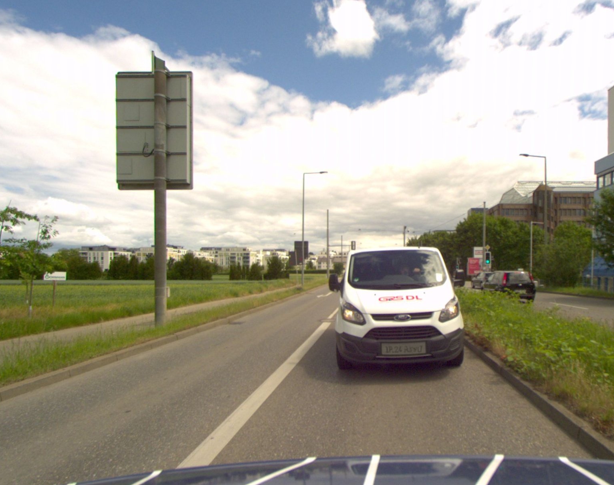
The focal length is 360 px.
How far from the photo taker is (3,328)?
14636 mm

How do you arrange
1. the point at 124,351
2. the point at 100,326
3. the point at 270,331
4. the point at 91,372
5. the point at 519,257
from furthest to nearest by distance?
the point at 519,257 → the point at 100,326 → the point at 270,331 → the point at 124,351 → the point at 91,372

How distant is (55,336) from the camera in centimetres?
1511

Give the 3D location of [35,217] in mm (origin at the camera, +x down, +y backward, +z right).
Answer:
(-1049, -20769, -12680)

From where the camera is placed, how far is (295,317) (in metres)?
13.5

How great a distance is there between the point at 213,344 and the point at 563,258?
21.8 meters

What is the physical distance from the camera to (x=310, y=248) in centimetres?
3243

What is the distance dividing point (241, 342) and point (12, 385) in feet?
13.4

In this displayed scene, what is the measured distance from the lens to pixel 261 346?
8429 mm

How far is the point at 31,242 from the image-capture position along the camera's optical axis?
68.0 feet

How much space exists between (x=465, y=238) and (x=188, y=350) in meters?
71.3

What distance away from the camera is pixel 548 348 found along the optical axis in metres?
4.48

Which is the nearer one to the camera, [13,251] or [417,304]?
[417,304]

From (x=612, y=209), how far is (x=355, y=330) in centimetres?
1671

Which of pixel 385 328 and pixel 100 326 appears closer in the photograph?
pixel 385 328

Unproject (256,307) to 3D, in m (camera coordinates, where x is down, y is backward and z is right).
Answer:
(2.75, -15.73, -1.91)

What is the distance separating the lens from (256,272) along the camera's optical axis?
232 ft

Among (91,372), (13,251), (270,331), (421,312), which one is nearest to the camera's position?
(421,312)

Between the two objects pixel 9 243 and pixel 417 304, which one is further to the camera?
pixel 9 243

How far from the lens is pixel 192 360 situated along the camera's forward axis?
24.6ft

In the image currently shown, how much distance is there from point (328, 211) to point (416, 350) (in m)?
52.6

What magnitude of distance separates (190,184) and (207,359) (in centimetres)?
592

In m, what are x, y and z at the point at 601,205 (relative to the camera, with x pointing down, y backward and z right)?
(-1.94, -15.86, 14.68)
